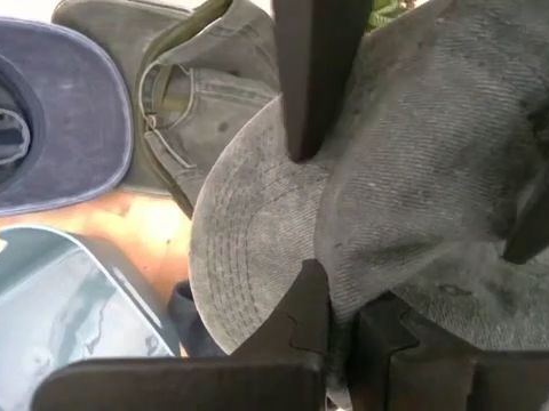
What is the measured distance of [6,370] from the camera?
1.135 feet

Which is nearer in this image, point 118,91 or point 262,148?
point 262,148

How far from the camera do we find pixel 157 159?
34.7 centimetres

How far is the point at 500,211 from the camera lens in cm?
8.1

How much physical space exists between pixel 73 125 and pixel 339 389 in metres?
0.34

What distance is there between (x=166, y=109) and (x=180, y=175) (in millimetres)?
71

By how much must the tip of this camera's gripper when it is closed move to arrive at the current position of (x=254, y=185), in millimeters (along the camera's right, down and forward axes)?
(-22, -27, 14)

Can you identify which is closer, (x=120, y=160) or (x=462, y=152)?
(x=462, y=152)

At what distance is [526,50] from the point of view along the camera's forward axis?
7.3 centimetres

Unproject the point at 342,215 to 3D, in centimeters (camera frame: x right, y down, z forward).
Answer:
(1.7, 0.2, 9.0)

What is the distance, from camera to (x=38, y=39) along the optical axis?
31.3cm

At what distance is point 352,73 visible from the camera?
9.2 cm

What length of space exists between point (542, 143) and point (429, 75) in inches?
1.08

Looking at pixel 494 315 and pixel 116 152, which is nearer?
pixel 494 315

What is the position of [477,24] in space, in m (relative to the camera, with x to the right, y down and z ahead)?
(0.044, -0.039, 0.077)

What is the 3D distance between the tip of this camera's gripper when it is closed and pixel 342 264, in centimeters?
2.3

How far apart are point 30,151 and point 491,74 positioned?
0.37 m

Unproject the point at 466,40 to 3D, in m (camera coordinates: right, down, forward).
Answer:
(0.042, -0.036, 0.078)

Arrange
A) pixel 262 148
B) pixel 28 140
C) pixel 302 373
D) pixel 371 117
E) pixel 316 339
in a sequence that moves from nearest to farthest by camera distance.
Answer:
1. pixel 302 373
2. pixel 316 339
3. pixel 371 117
4. pixel 262 148
5. pixel 28 140

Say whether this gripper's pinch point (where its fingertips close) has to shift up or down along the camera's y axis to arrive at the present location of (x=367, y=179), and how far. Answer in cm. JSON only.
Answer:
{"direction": "up", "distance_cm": 2.6}

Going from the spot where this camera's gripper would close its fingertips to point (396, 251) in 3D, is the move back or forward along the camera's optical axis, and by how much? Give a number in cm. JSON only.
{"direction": "back", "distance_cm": 2.6}

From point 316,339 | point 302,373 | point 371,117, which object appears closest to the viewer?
point 302,373

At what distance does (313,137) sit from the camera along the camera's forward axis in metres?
0.09

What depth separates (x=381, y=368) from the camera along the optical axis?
60 millimetres

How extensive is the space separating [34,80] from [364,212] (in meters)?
0.35

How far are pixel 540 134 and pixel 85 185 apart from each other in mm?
325

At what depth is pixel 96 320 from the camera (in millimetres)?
357
